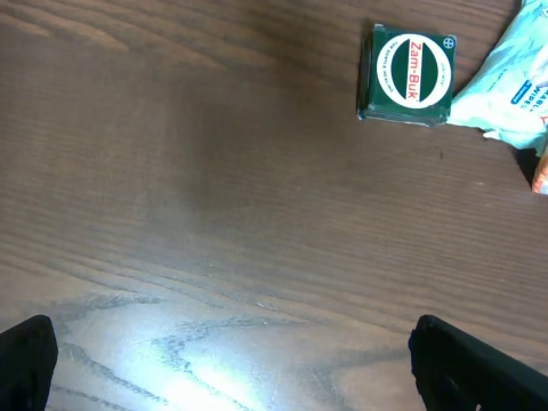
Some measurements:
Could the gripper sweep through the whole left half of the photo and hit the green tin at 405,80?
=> No
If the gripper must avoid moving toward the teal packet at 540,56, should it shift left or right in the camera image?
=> Left
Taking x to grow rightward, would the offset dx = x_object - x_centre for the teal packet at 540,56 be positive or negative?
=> Positive
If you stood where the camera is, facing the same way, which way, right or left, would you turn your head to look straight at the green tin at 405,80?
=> Right
